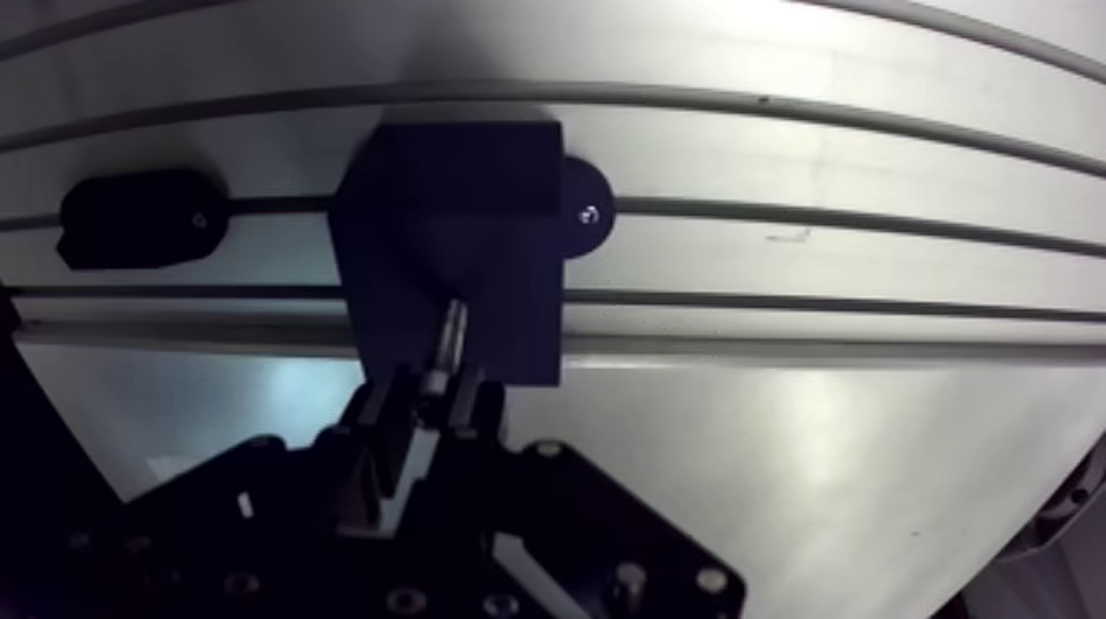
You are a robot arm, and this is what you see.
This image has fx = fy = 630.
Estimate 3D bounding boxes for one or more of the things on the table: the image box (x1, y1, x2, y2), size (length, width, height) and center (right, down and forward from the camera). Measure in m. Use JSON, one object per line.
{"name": "black plastic part", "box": [58, 170, 230, 270], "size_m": [0.101, 0.041, 0.017], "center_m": [-0.198, -0.043, 0.250]}

